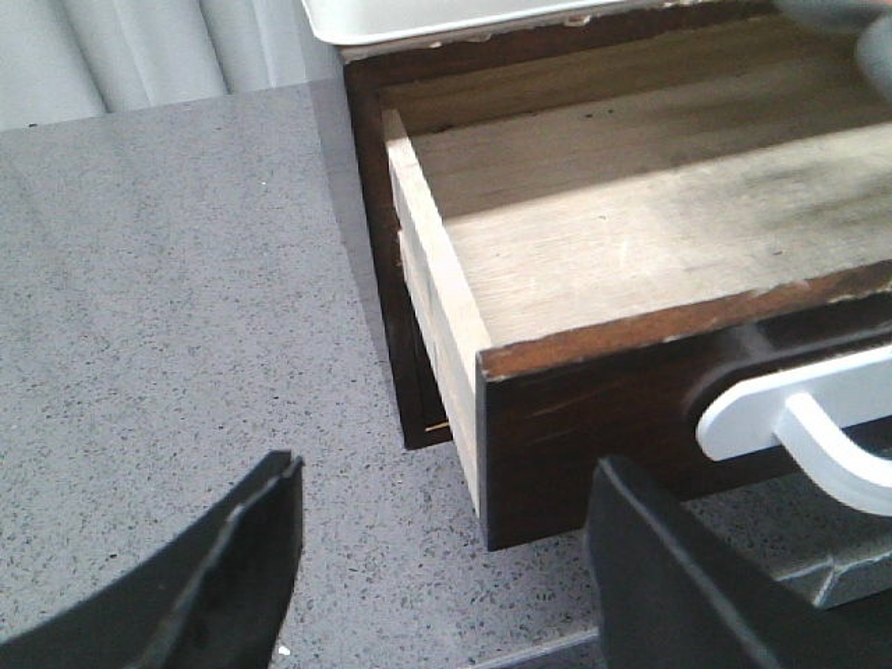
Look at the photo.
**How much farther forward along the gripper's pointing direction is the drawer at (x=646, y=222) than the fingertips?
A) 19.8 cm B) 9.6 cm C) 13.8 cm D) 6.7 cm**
A)

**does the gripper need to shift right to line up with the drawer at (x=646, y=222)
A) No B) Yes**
B)

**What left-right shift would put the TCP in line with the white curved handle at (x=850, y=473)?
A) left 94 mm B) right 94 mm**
B)

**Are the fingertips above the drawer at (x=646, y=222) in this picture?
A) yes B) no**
B)

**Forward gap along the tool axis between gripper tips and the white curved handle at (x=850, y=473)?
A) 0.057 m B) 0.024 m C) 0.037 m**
C)

